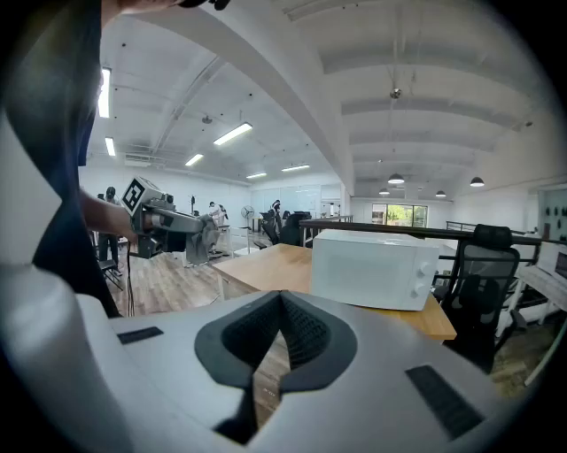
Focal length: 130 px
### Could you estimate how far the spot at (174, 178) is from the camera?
446.0 cm

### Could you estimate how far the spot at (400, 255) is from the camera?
35.6 cm

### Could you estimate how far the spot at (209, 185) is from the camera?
558.9 cm

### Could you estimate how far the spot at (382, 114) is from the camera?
238.2 cm

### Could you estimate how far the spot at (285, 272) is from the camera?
78.7 cm

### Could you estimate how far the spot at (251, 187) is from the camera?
662.1 cm

